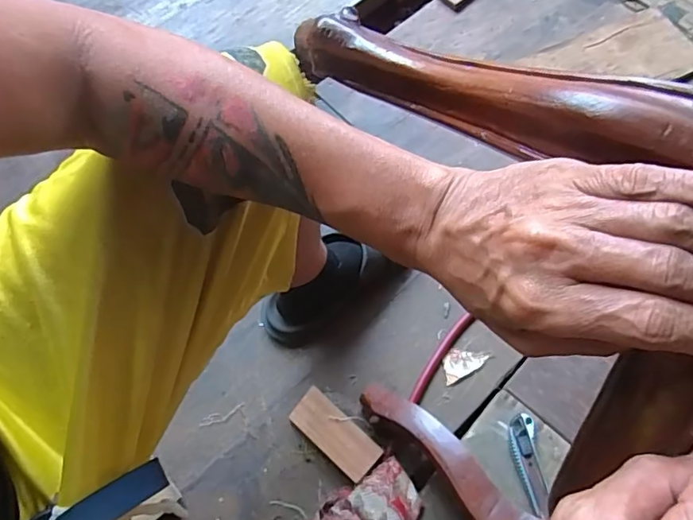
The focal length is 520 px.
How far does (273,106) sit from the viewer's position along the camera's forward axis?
0.284 m

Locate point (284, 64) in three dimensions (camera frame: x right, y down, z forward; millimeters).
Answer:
(-45, -142, 378)

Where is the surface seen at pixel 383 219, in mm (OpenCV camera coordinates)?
(20, -22, 282)

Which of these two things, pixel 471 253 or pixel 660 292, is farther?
pixel 471 253

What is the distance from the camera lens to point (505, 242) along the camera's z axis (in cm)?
23.1

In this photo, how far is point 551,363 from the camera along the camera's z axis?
29.11 inches

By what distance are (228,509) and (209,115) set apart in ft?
1.908

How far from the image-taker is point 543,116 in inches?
10.58

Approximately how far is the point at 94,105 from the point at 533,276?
0.234m

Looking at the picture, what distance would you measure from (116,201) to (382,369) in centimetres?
51.7

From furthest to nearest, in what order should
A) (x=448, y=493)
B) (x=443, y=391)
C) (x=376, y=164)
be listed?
1. (x=443, y=391)
2. (x=448, y=493)
3. (x=376, y=164)

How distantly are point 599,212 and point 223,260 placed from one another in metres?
0.239

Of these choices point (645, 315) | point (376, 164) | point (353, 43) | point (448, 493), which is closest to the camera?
point (645, 315)

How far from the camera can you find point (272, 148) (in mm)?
282

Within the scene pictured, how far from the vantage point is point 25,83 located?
249mm

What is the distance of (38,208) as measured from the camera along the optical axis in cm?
35.9

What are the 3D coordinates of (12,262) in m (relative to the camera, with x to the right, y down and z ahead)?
(-0.225, 0.002, 0.352)

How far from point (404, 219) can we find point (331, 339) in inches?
20.49

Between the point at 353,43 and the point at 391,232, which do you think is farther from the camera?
the point at 353,43

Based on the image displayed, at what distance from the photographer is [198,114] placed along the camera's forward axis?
278mm

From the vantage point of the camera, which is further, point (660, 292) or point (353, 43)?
point (353, 43)

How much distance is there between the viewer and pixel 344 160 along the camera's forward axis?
11.07 inches

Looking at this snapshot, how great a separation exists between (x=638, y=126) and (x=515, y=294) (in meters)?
0.097
